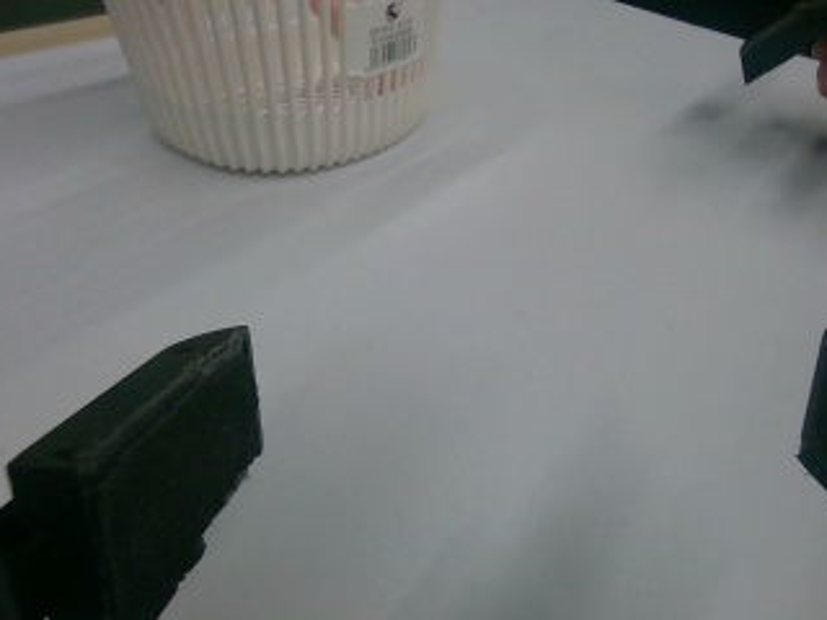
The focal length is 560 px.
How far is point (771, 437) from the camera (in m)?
0.19
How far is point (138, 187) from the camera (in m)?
0.25
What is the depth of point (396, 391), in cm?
18.3
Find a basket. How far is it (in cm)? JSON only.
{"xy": [285, 83], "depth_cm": 23.0}
